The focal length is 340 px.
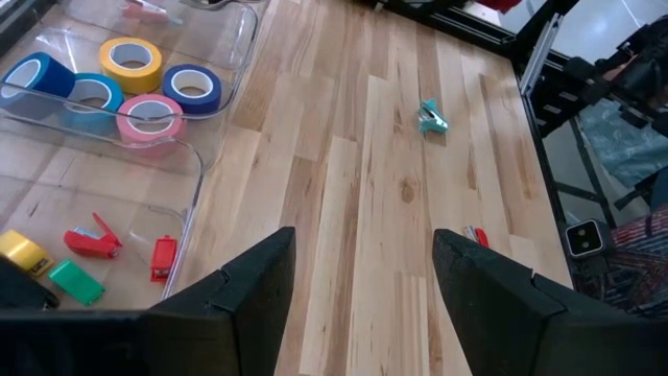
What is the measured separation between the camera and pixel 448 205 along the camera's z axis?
459mm

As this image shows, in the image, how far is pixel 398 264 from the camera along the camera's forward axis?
1.276ft

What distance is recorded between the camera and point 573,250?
474mm

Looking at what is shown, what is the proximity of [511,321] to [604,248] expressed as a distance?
19.65 inches

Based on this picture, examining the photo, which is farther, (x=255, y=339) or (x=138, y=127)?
(x=138, y=127)

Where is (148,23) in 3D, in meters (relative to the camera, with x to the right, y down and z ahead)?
(-0.245, -0.218, 0.437)

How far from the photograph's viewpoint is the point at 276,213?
37.1 cm

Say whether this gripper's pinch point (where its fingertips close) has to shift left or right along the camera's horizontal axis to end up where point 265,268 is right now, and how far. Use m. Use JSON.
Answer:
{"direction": "left", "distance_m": 0.026}

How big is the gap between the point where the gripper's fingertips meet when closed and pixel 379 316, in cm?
26.9

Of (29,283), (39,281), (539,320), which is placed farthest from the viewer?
(39,281)

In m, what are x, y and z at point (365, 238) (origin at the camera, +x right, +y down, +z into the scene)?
(0.034, 0.055, 0.392)

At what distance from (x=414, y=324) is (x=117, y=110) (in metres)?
0.38

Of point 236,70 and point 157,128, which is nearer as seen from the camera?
point 157,128

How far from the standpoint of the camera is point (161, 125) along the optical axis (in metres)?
0.35

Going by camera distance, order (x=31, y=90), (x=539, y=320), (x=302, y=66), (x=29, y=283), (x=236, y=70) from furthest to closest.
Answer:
(x=302, y=66) > (x=236, y=70) > (x=31, y=90) > (x=29, y=283) > (x=539, y=320)

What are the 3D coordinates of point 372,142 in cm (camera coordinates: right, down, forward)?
(4.9, -6.7, 47.0)

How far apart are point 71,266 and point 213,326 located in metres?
0.29

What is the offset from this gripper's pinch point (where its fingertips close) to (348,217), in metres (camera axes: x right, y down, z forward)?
(0.003, 0.013, 0.288)

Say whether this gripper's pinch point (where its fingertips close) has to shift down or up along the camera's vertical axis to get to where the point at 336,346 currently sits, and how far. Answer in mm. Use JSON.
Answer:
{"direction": "down", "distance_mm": 130}

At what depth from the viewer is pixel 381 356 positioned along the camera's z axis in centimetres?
33.3

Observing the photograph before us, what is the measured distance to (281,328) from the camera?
0.09 m

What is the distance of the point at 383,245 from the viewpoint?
1.294ft

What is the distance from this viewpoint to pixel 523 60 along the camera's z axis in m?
0.71

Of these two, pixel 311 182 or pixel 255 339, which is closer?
pixel 255 339

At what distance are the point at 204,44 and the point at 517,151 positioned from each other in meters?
0.52

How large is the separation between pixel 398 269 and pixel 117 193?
0.991 feet

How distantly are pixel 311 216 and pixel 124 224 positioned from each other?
18.4cm
